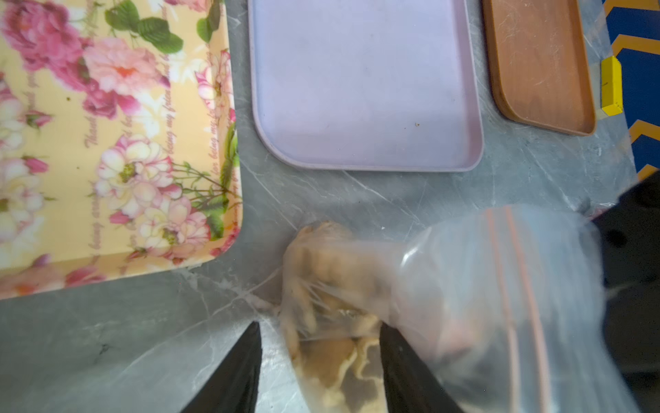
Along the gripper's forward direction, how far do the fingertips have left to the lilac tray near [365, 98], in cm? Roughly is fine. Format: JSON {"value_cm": 15}
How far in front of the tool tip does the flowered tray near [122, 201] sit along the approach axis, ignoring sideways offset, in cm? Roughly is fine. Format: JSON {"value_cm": 5}
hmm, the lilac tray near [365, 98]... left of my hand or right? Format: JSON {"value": "right"}
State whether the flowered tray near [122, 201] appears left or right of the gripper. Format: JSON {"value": "left"}
